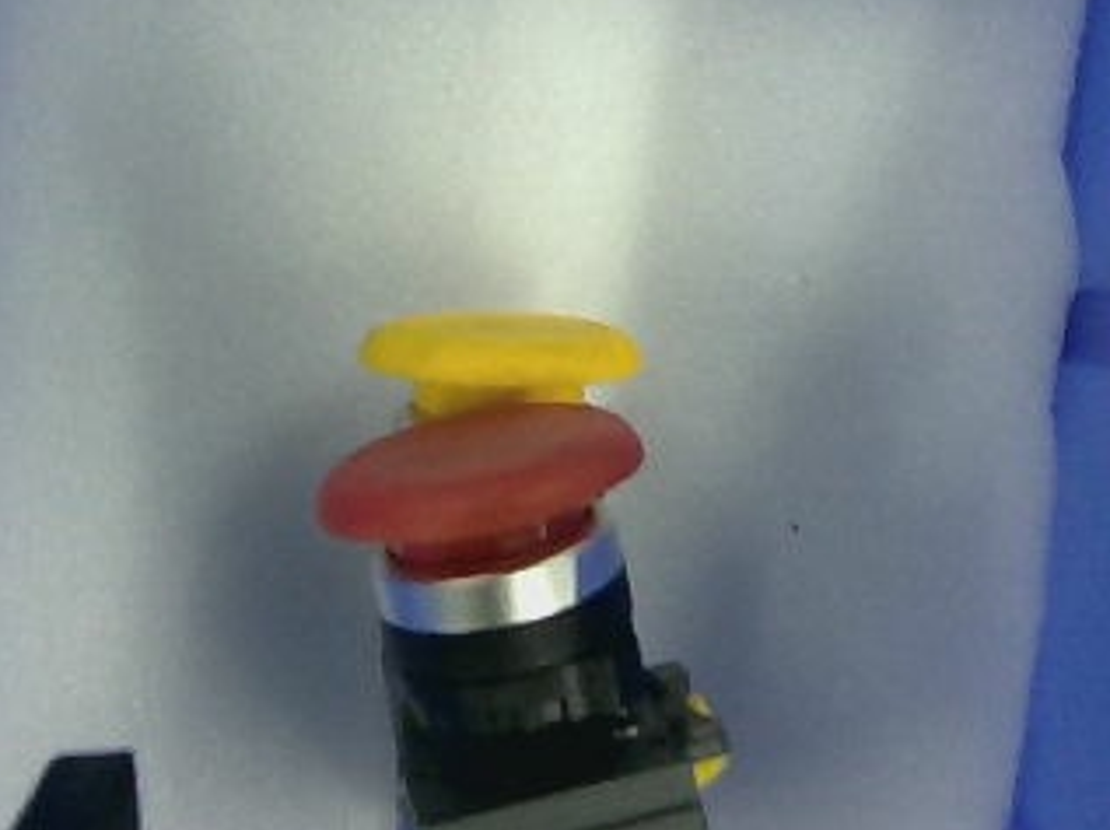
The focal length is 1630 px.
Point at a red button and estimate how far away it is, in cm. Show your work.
Position in the image: (484, 488)
Edges: (319, 508), (632, 471)
Apparent size = √((632 − 319)² + (508 − 471)²) = 315 px
Actual size ≈ 3.8 cm
Depth = focal length × actual size ÷ apparent size = 1630 × 3.8 ÷ 315 = 19.7 cm
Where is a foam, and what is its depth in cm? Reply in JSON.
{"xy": [274, 110], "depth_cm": 24.6}
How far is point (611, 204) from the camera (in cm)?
25.0
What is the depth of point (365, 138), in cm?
24.7
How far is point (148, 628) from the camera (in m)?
0.243
